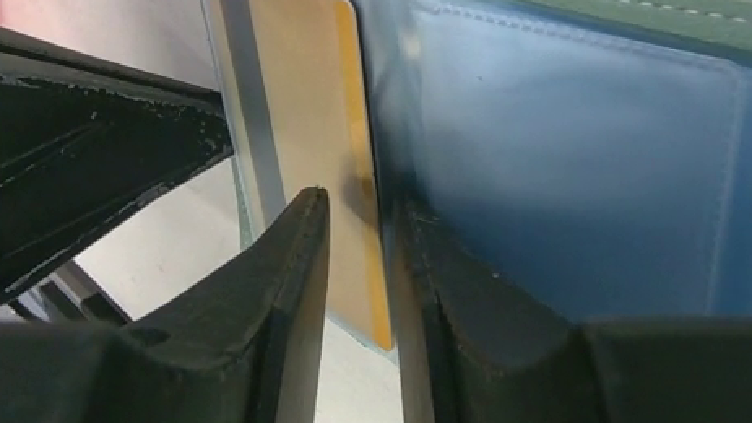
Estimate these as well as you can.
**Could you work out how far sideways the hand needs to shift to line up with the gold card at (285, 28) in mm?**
16 mm left.

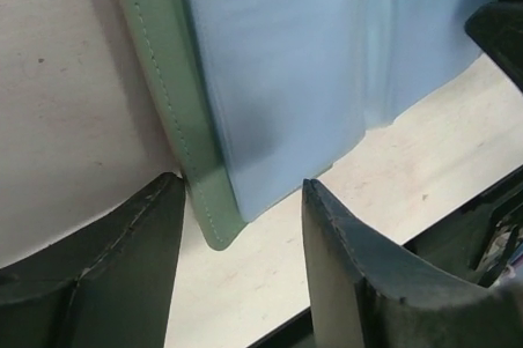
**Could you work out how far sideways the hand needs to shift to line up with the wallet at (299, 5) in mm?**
16 mm right.

